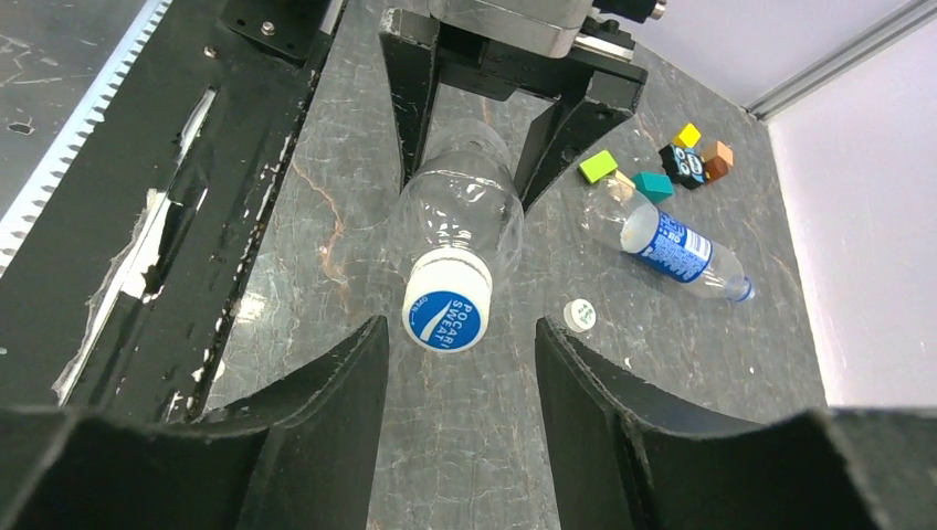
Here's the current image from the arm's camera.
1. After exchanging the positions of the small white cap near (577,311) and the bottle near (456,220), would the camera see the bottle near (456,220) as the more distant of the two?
yes
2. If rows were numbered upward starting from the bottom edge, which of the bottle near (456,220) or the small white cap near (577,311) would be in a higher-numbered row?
the bottle
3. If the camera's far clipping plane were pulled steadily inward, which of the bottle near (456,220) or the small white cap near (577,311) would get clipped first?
the small white cap
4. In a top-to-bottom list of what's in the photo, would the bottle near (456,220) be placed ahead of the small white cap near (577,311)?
yes
